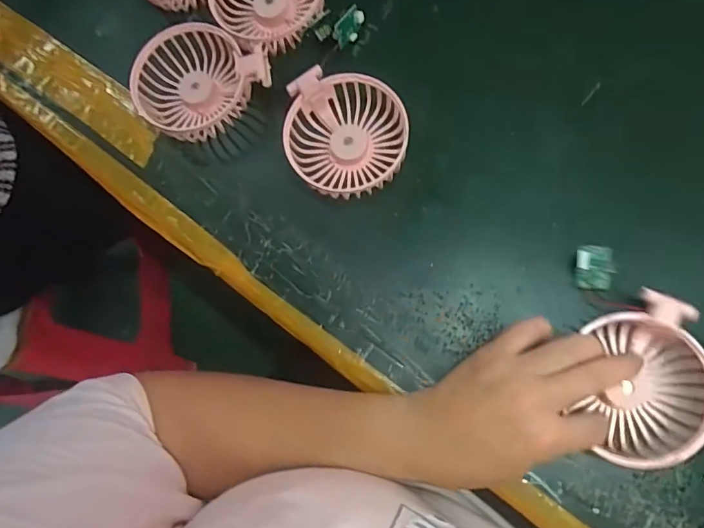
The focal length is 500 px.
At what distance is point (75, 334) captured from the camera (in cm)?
78.7

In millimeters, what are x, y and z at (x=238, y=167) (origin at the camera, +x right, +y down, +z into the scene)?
(-91, -77, 407)

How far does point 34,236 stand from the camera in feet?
2.240

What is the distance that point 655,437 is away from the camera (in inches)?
12.39

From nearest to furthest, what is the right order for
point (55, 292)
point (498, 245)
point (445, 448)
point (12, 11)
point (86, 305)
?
point (445, 448) → point (498, 245) → point (12, 11) → point (55, 292) → point (86, 305)

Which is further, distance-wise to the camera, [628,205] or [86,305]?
[86,305]

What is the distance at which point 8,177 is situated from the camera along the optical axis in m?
0.575

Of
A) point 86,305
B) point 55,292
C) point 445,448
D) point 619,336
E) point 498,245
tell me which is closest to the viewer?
point 445,448

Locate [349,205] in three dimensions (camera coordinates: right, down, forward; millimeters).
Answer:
(-2, -44, 381)

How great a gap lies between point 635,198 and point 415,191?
0.187m

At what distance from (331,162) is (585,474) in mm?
281

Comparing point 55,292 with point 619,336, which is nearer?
point 619,336

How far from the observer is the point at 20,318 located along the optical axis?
2.226 feet

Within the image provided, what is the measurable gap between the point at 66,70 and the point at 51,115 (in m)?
0.045

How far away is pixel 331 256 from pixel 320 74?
0.137 m

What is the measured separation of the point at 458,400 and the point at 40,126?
420 millimetres

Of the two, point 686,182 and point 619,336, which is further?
point 686,182

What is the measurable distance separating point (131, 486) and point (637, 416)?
312 mm

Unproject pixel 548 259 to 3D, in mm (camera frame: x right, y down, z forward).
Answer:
(141, -3, 353)

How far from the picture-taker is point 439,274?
0.364m

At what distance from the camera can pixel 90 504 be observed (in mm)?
241

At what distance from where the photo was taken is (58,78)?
17.83 inches

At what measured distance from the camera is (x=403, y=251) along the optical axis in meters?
0.369
